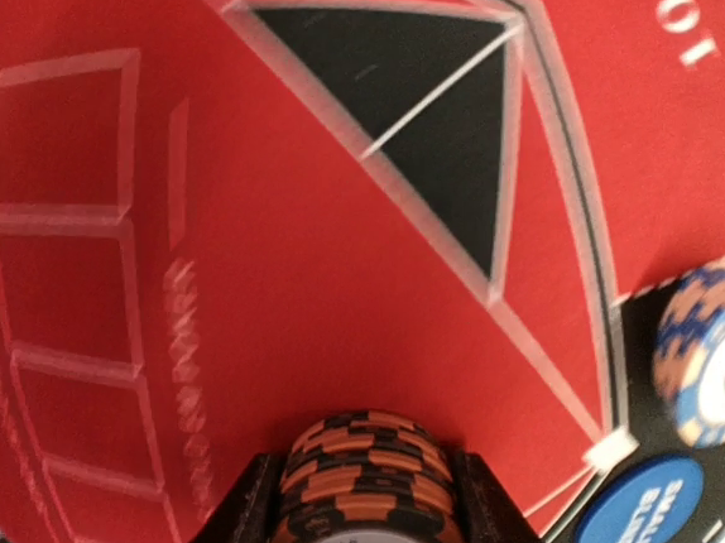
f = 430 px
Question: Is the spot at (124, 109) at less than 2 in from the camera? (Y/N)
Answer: N.

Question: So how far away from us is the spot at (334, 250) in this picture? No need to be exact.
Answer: 3 in.

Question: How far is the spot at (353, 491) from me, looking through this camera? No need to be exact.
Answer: 3 in.

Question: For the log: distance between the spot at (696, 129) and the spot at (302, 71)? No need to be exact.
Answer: 4 in.

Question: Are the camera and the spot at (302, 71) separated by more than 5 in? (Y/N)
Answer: N.

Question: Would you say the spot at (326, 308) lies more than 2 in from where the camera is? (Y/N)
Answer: Y.

